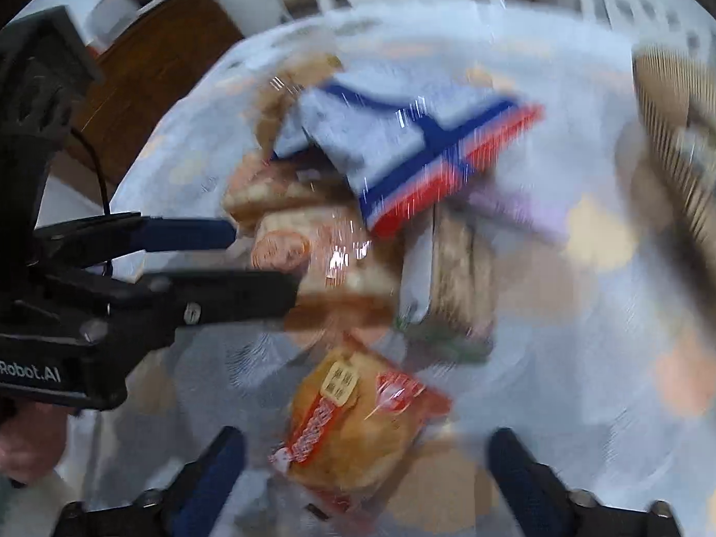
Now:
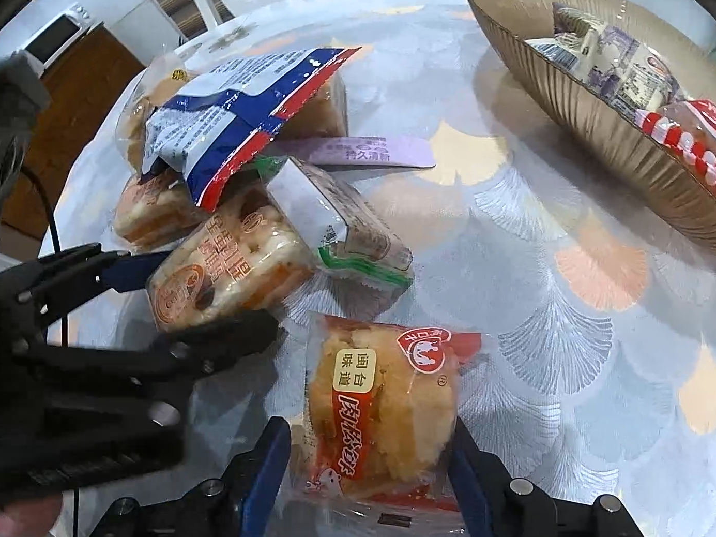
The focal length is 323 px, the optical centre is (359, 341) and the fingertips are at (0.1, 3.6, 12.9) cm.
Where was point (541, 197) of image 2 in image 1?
[654, 299]
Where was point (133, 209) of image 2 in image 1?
[251, 189]
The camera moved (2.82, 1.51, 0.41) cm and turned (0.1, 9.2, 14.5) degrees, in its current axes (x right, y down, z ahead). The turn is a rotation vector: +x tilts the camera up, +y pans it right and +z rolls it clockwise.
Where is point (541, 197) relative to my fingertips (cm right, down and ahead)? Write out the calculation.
Same point in image 1: (654, 299)
Lens distortion: too large to triangulate
Depth by eye ≈ 11.9 cm
Right of the camera ≈ 8.3 cm
Down from the camera ≈ -6.6 cm
Offset = (right, down, depth) - fingertips = (8.3, -6.6, 11.9) - (0.1, 3.6, 12.9) = (8.2, -10.2, -1.0) cm
Between the fingers? no
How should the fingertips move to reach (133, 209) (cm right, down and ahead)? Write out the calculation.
Same point in image 1: (251, 189)
Lens distortion: too large to triangulate
Depth by eye ≈ 13.5 cm
Right of the camera ≈ -12.6 cm
Down from the camera ≈ -7.4 cm
Offset = (right, down, depth) - fingertips = (-12.6, -7.4, 13.5) - (0.1, 3.6, 12.9) = (-12.7, -11.0, 0.6) cm
Between the fingers? no
